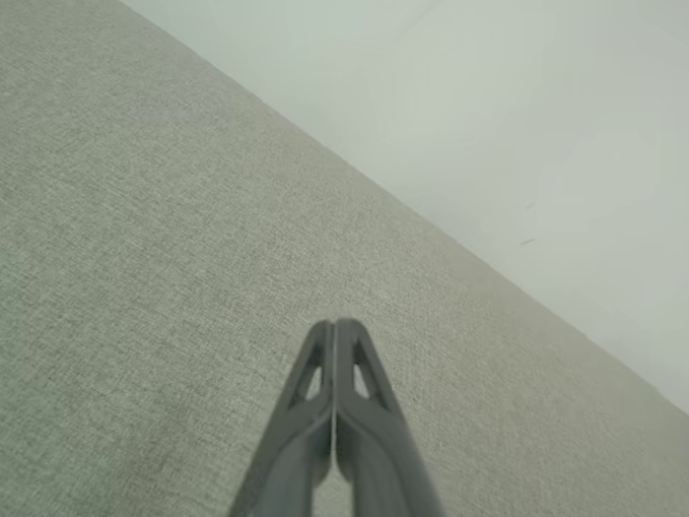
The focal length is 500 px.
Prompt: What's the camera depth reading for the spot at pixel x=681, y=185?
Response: around 597 mm

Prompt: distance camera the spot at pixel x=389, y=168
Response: around 621 mm

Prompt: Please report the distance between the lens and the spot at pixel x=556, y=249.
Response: around 649 mm

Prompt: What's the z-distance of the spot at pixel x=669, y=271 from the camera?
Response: around 647 mm

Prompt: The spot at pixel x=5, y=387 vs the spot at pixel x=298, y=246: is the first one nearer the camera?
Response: yes

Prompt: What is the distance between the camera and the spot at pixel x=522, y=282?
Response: around 675 mm

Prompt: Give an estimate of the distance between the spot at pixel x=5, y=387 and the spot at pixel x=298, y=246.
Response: around 165 mm

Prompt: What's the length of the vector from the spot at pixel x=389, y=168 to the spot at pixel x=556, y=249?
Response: around 242 mm

